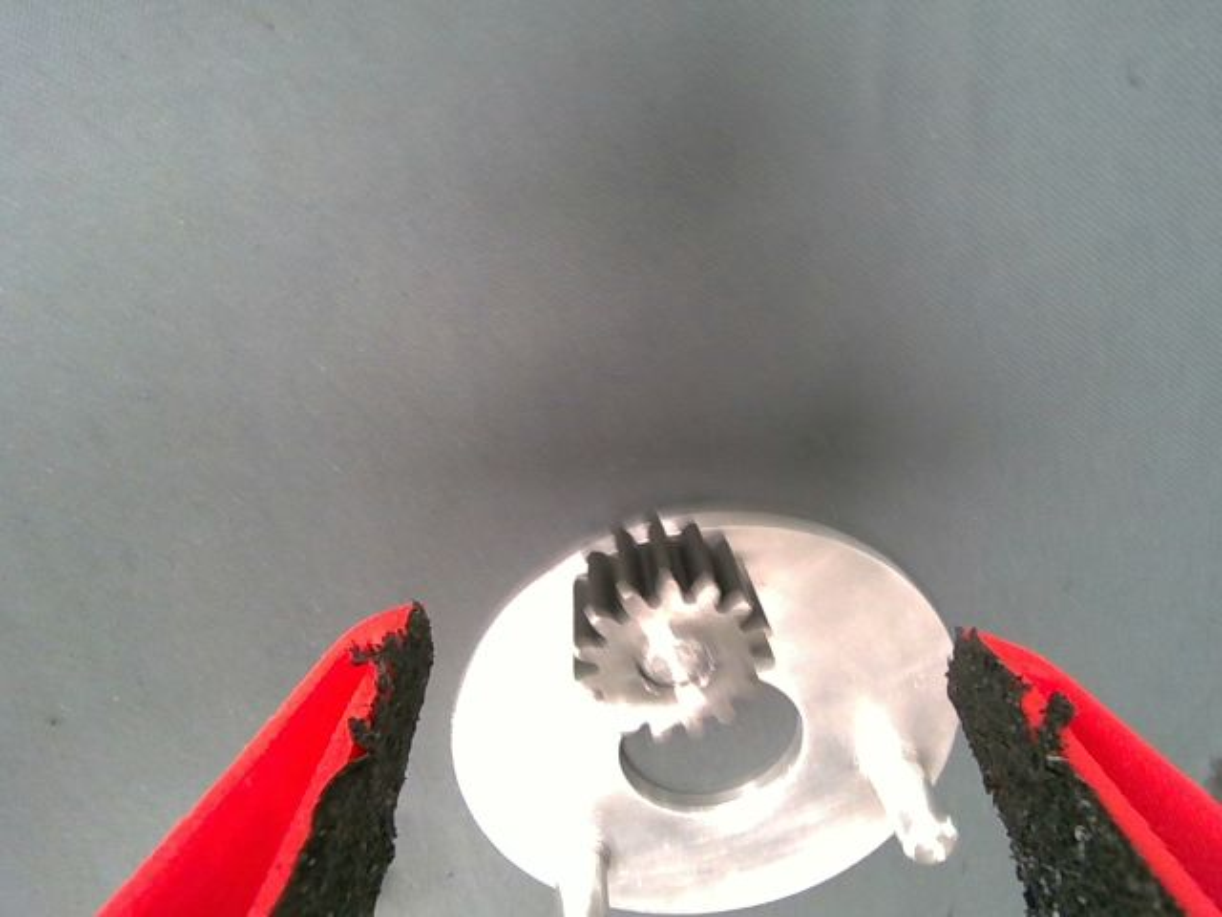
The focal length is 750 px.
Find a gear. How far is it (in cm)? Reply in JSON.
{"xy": [669, 616], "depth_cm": 14.1}
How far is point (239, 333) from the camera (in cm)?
14.9
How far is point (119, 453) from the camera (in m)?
0.157
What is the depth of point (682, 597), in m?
0.140
